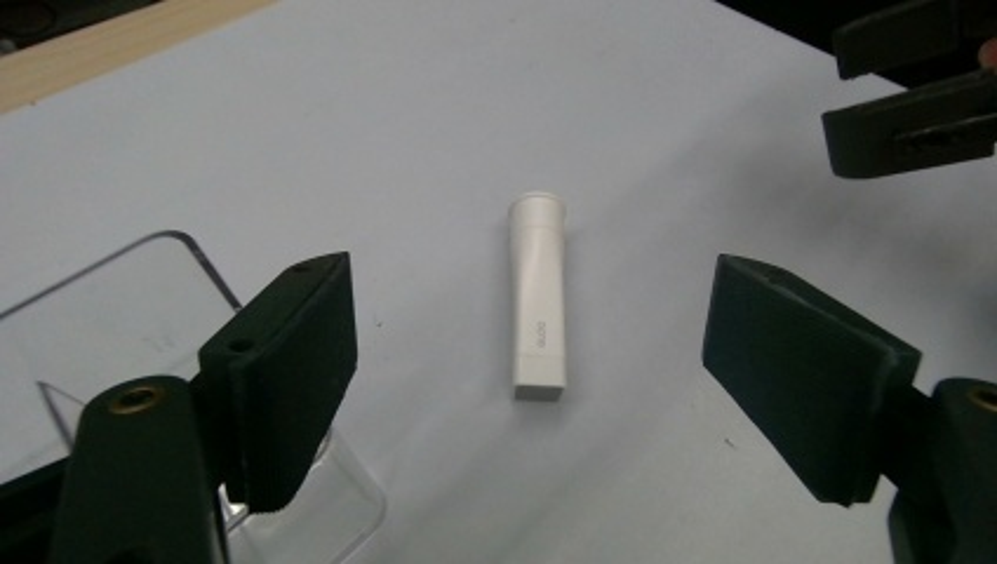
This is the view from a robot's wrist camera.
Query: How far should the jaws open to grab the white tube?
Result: about 20 millimeters
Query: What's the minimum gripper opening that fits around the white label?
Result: no white label in this image
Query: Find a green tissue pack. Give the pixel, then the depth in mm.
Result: not in this picture
